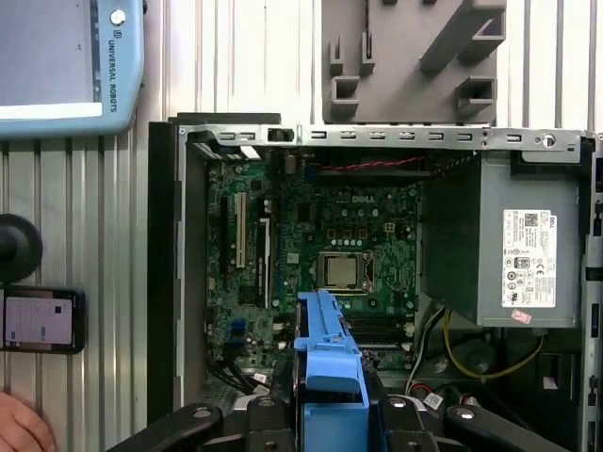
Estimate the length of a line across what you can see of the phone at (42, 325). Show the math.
Real span ≈ 7.9 cm
Opposite edges: (42, 287), (42, 352)
Span in pixels = 352 − 287 = 65 px
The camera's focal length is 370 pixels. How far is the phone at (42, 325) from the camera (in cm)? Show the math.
Depth = focal length × real span ÷ span in pixels = 370 × 7.9 ÷ 65 = 45.0 cm
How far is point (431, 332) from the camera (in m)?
0.445
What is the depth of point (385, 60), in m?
0.440
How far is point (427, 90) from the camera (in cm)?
44.1
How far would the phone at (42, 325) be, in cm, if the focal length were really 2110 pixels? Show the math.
Depth = focal length × real span ÷ span in pixels = 2110 × 7.9 ÷ 65 = 256.4 cm
